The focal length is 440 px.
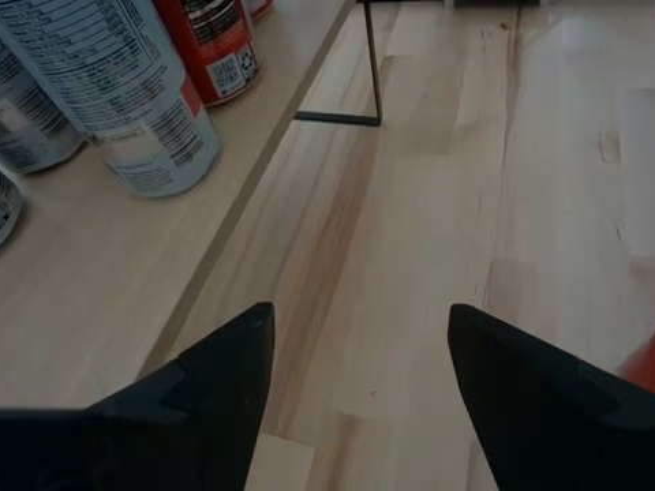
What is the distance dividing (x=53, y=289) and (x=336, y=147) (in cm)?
29.5

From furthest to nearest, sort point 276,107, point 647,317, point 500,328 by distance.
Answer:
point 647,317 → point 276,107 → point 500,328

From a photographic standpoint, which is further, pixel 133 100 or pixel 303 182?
pixel 303 182

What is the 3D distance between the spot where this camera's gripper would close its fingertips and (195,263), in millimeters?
113

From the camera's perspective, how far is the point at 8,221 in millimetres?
221

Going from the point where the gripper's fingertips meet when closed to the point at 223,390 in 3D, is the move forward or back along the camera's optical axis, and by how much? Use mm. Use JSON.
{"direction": "back", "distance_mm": 43}

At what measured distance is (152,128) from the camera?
19.3 cm

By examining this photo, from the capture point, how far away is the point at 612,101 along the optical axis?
1.340ft

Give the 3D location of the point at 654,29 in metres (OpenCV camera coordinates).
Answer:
(0.336, -0.222, 0.453)

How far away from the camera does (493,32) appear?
499 millimetres

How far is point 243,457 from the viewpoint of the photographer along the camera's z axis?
3.15 inches

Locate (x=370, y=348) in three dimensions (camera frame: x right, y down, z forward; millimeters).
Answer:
(31, 74, 315)

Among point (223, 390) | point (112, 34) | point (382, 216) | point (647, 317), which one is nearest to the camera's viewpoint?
point (223, 390)

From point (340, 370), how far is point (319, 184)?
17.8cm

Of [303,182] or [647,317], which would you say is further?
[303,182]

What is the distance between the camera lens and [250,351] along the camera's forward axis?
0.264 feet

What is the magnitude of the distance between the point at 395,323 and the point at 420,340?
0.073ft

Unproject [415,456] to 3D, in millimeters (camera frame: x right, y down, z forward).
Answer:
(54, 130, 270)

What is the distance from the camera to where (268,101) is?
256mm

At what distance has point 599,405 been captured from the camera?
0.197 ft

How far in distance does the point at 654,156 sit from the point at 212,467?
431mm

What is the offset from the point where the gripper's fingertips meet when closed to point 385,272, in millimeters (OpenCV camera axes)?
(36, 1, 239)

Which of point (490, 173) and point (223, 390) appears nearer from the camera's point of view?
point (223, 390)

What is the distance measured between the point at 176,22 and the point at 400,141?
260 mm

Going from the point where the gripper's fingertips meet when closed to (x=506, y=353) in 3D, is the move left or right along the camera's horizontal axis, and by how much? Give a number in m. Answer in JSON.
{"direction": "right", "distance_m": 0.023}

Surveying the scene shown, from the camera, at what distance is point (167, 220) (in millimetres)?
216

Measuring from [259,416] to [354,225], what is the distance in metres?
0.295
